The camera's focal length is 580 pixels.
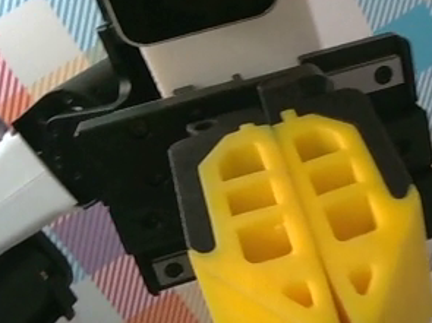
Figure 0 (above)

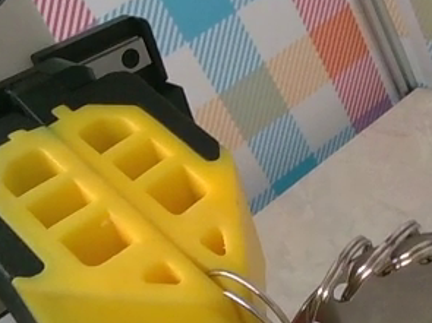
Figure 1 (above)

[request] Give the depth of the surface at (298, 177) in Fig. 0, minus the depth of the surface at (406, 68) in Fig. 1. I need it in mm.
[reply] -798mm.
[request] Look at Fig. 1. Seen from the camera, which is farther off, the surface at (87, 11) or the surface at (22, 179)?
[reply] The surface at (87, 11).
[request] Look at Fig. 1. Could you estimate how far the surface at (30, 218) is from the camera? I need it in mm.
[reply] 116mm.
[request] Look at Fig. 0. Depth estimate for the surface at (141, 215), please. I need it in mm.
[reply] 175mm.
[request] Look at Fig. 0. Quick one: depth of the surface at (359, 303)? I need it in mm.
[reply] 103mm.
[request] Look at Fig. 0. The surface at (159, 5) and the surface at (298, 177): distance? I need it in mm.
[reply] 56mm.
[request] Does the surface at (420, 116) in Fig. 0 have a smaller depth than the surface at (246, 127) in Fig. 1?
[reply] Yes.
